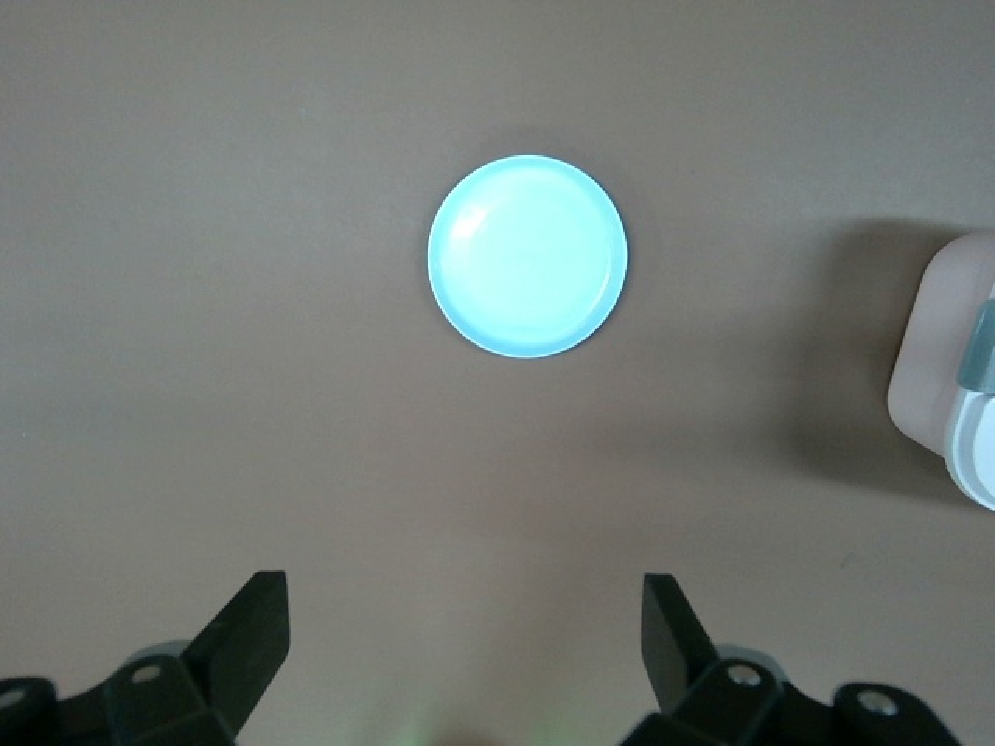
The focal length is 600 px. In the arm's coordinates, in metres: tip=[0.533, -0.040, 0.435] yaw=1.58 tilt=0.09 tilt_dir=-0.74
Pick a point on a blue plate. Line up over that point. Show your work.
Blue plate: at (526, 240)
Spot straight below the gripper: (520, 372)
Offset right in the image ≈ 0.007 m
Offset up in the image ≈ 0.128 m
Image right, in the arm's axes = (cos(yaw), sin(yaw)) = (cos(1.58), sin(1.58)) = (-0.009, 1.000)
Image up, in the arm's axes = (-sin(yaw), cos(yaw)) = (-1.000, -0.009)
Move = offset right × image right + offset up × image up = 0.007 × (-0.009, 1.000) + 0.128 × (-1.000, -0.009) = (-0.128, 0.006) m
Target = tip + move = (0.533, -0.040) + (-0.128, 0.006) = (0.405, -0.034) m
Length of the move = √((-0.128)² + 0.006²) = 0.128 m
Lined up already (within 0.02 m)? 0.128 ≥ 0.02, so no
